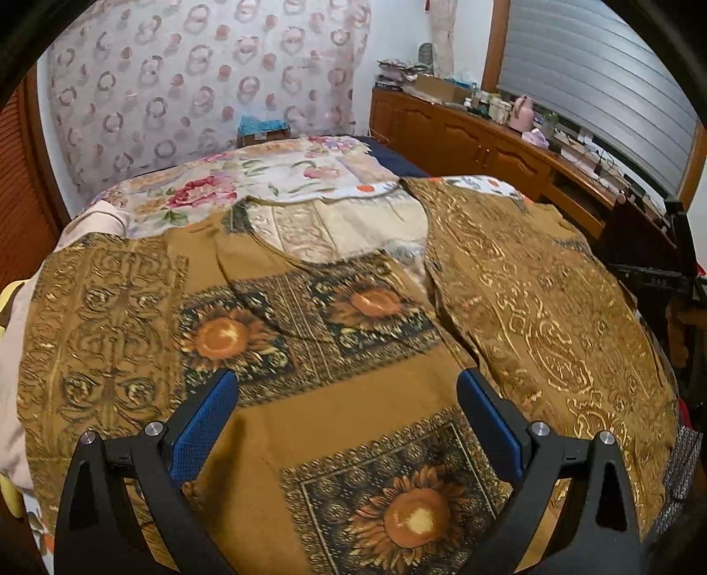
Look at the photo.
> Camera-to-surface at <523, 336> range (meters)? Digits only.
0.173
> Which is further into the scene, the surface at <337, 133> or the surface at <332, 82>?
surface at <337, 133>
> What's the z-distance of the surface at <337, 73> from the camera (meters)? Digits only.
1.503
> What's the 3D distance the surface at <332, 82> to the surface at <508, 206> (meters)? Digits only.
1.940
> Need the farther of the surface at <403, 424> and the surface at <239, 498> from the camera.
surface at <403, 424>
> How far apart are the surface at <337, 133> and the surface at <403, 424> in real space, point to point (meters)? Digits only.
2.226
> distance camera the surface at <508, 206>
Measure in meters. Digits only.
0.319
